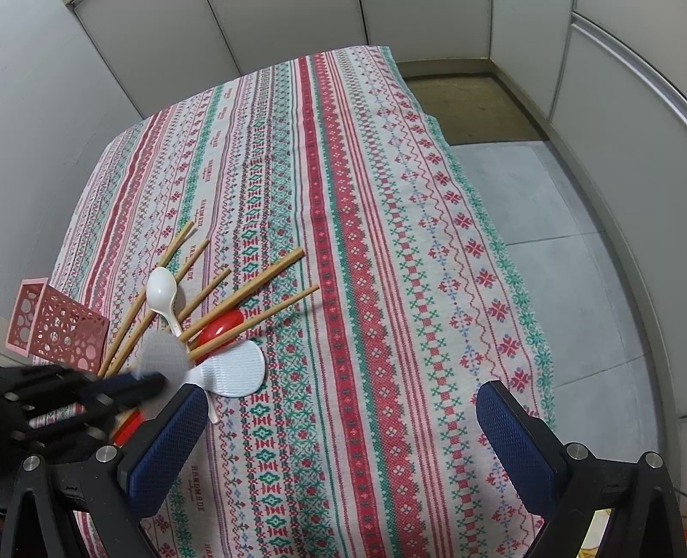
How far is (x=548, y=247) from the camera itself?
1.884 feet

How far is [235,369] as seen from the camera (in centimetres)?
22.1

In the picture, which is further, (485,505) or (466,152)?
(466,152)

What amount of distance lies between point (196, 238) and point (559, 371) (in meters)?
0.66

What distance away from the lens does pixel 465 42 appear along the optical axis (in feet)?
2.28

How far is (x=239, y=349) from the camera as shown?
0.23 meters

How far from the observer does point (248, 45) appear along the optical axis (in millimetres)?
656

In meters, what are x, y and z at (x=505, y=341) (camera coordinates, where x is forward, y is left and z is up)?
(0.194, -0.119, -0.042)

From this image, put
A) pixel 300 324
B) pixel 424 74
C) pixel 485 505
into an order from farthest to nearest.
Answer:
pixel 424 74
pixel 300 324
pixel 485 505

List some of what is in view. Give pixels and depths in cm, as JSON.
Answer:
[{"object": "striped tablecloth", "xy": [386, 258], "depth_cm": 24.1}]

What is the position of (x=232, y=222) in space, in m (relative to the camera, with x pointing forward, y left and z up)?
(0.282, 0.114, 0.063)

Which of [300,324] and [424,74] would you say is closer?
[300,324]

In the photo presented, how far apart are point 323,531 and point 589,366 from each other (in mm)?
608

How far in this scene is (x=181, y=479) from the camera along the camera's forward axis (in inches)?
7.35

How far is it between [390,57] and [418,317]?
1.468 ft

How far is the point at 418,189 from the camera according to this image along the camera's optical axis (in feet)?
0.86

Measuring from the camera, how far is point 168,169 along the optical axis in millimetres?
346

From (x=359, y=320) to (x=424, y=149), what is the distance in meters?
0.19
